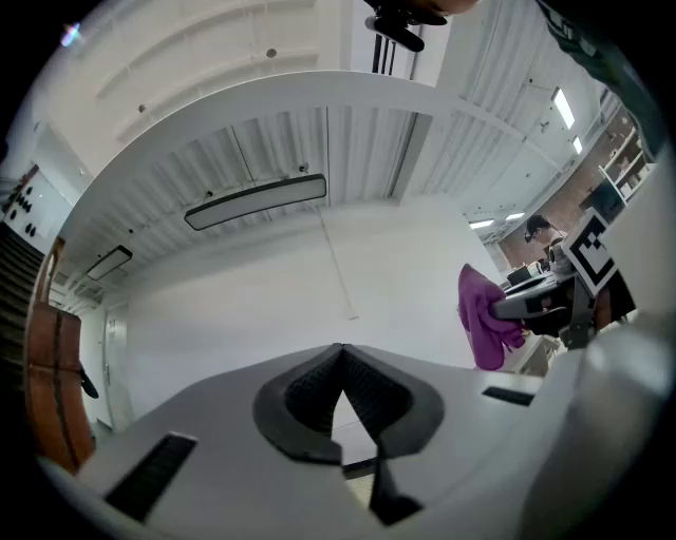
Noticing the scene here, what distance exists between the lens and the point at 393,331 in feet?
4.037

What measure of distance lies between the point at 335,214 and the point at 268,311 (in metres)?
1.261

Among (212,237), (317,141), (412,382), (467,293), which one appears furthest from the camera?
(212,237)

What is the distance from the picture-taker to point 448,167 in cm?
164.8

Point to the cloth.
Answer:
(485, 317)

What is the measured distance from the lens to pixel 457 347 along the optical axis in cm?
114.4

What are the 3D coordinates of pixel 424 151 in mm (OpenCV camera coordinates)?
(856, -1148, 1265)

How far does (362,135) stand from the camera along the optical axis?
1.181m

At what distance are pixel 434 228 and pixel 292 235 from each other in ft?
5.539

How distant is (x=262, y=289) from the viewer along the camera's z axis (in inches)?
54.73

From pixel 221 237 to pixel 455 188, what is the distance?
3.434 meters

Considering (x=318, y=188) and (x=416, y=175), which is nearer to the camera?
(x=318, y=188)

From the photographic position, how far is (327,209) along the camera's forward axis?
1844mm

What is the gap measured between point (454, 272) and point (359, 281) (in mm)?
1057

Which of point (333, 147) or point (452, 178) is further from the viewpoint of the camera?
point (452, 178)

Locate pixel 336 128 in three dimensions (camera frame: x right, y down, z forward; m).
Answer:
(-0.013, -1.150, 1.075)

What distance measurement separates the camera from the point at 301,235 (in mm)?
1664

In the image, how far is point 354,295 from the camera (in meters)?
1.372
